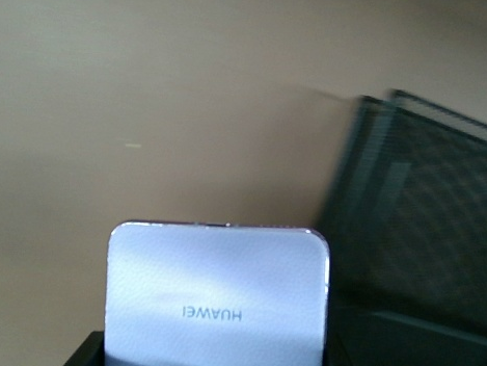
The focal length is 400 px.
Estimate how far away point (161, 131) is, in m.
0.350
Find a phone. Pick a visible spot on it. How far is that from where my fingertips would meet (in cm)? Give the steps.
Where the fingertips would meet: at (218, 346), depth ~ 16.4 cm
Phone: at (217, 308), depth ~ 13.9 cm
Forward = object depth - fingertip depth = 13.9 - 16.4 = -2.5 cm
Right of the fingertips ~ 0.1 cm
Down from the fingertips ~ -2.3 cm
Total distance = sqrt(forward**2 + right**2 + down**2) = sqrt((-2.5)**2 + 0.1**2 + (-2.3)**2) = 3.4 cm
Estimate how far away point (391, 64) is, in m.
0.355
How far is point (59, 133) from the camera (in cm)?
34.3
